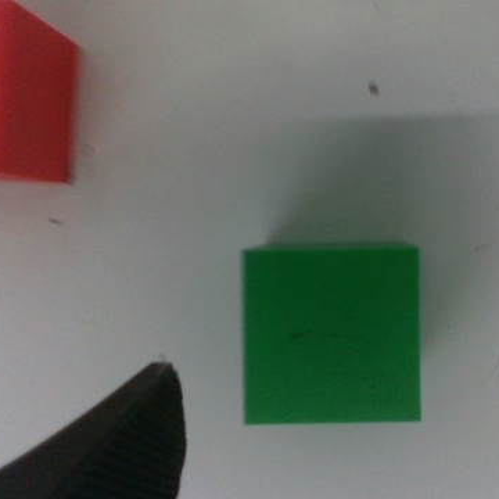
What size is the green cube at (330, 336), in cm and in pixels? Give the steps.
Real size ≈ 4.8 cm
Opposite edges: (329, 246), (332, 422)
Size in the image = √((332 - 329)² + (422 - 246)²) = 176 px
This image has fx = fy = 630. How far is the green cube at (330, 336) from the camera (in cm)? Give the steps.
Depth = focal length · real size / size in the image = 630 · 4.8 / 176 = 17.2 cm
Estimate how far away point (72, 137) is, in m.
0.222
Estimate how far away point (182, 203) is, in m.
0.226
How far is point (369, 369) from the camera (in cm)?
17.2
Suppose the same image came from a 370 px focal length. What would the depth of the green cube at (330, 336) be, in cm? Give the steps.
Depth = focal length · real size / size in the image = 370 · 4.8 / 176 = 10.1 cm
